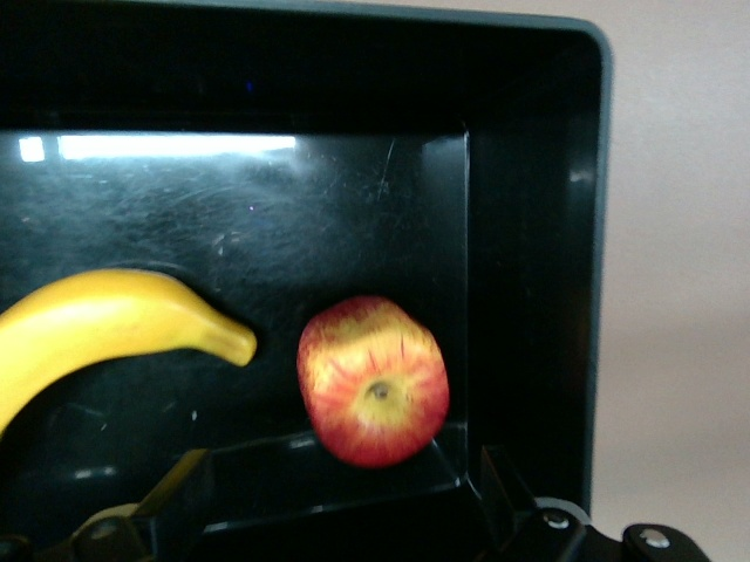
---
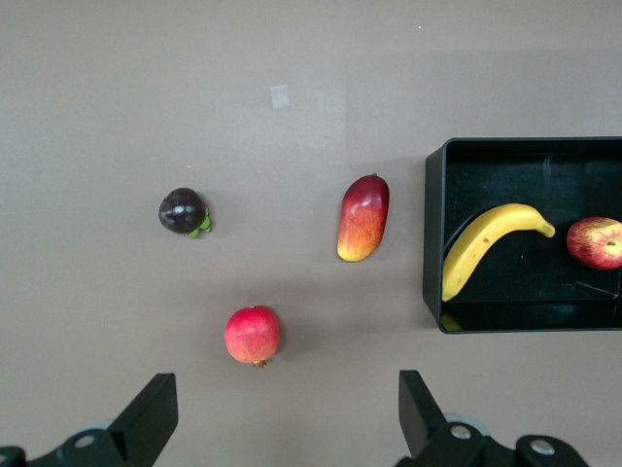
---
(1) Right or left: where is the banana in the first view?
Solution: Left.
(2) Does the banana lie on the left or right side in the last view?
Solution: Right.
